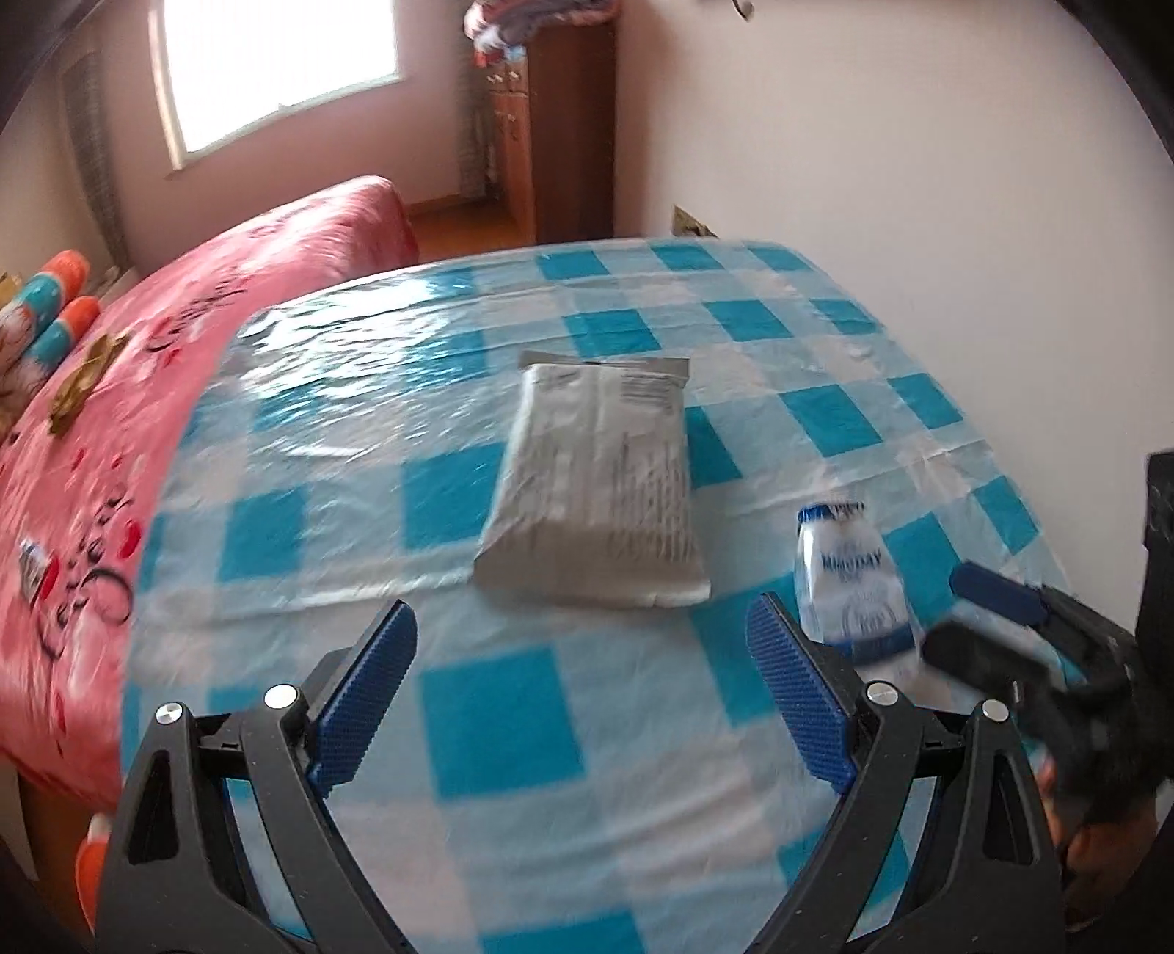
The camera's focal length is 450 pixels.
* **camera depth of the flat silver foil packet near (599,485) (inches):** 7.5
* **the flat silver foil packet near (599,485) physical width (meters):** 0.085
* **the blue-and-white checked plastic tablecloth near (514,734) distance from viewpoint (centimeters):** 14.6
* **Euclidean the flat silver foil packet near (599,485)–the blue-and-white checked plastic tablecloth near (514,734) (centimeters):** 10.7
